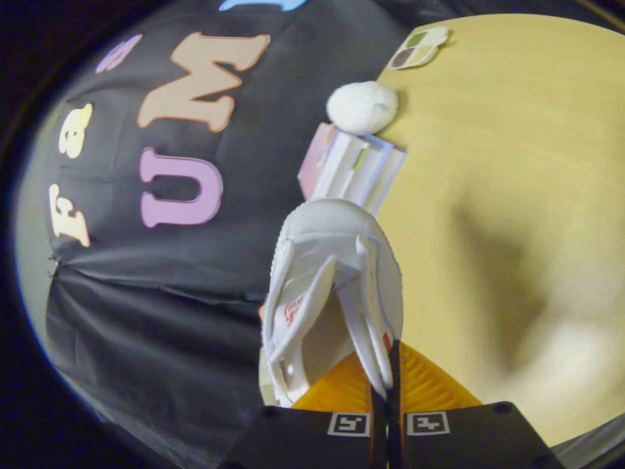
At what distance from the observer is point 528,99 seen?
0.172 metres

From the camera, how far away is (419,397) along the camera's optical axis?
0.072 m

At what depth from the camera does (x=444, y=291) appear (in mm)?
252

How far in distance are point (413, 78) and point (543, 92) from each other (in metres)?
0.334

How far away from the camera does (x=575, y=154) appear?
123mm

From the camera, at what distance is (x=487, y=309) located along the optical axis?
0.622 ft

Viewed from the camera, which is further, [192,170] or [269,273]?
[269,273]

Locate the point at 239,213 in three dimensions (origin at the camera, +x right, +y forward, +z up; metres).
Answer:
(-0.272, 0.891, 0.088)

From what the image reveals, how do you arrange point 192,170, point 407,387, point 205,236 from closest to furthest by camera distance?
point 407,387, point 192,170, point 205,236

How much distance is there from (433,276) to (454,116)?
27.3 centimetres

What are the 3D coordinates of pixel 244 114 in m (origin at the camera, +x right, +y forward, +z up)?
(-0.239, 0.679, 0.418)

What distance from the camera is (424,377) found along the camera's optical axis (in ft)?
0.286

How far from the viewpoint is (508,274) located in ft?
0.579

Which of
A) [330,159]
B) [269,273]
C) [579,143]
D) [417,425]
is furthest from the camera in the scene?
[269,273]

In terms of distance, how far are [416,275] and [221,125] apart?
73.9 centimetres

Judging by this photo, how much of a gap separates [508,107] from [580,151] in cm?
12.6

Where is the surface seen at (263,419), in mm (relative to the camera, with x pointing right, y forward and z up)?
(-24, 62, -70)

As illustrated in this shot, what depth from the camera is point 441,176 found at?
0.297m

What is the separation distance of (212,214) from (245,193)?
15.2cm

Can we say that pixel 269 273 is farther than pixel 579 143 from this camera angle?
Yes

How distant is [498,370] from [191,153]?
3.050 feet

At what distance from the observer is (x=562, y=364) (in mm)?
96

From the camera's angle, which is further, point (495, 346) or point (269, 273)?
point (269, 273)
